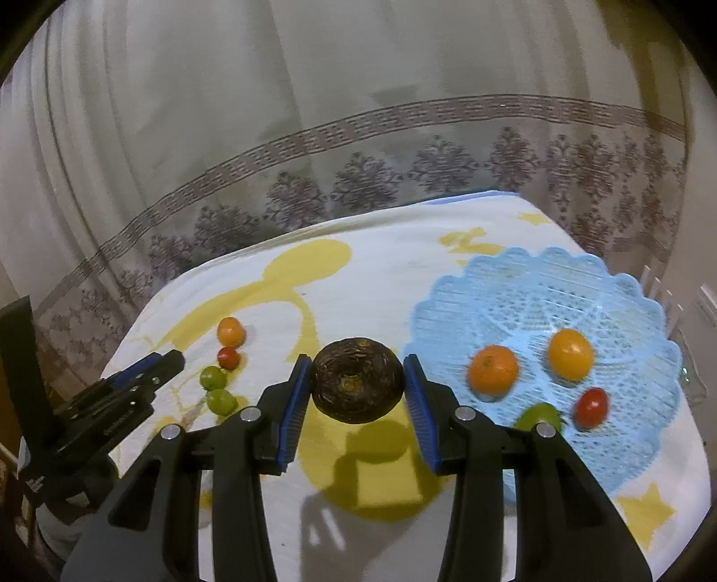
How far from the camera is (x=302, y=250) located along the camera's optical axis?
1.518ft

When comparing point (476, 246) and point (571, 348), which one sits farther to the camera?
point (476, 246)

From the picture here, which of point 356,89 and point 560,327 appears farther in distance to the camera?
point 356,89

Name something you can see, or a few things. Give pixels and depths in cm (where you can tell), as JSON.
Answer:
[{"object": "cloth-covered desk", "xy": [390, 264], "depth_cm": 35.1}, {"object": "green fruit", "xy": [540, 415], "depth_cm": 12.8}, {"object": "small red tomato", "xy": [590, 406]}, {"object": "blue basket", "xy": [637, 304]}]

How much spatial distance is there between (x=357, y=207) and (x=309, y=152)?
14.9 centimetres

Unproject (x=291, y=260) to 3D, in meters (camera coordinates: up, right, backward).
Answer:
(0.055, -0.105, -0.445)

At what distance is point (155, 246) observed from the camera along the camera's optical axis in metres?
0.566

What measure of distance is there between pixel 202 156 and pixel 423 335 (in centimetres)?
51.6

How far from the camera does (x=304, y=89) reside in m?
0.380

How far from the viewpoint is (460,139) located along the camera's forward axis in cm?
43.3

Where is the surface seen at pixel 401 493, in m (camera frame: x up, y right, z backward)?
(-0.137, 0.031, -0.151)

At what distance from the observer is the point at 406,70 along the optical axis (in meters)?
0.357

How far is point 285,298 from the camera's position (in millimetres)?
364

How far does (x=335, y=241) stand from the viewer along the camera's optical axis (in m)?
0.454

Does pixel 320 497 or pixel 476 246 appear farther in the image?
pixel 476 246

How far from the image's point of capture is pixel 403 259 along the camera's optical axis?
1.143ft

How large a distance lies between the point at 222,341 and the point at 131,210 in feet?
1.563

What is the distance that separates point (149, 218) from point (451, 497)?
0.742m
